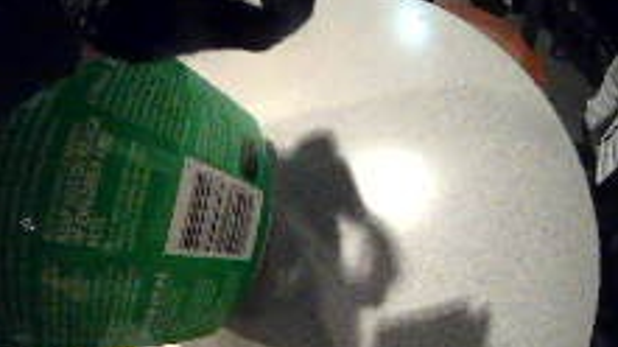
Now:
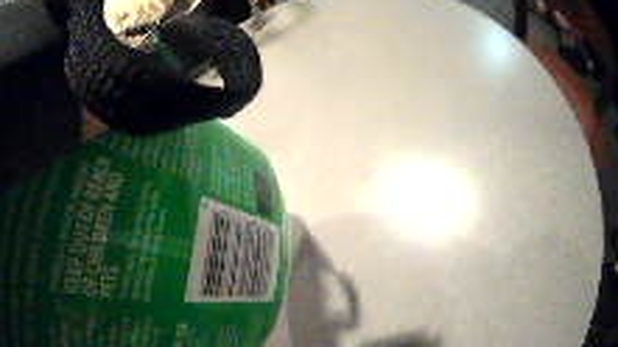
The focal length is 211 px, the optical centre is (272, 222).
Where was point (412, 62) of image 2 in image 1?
[270, 86]
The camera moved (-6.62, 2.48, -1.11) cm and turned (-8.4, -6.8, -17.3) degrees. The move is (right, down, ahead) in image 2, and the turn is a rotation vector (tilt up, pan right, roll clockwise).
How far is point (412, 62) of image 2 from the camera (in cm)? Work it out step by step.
In image 1: (270, 86)
Lens distortion: too large to triangulate
Depth ≈ 11.5 cm
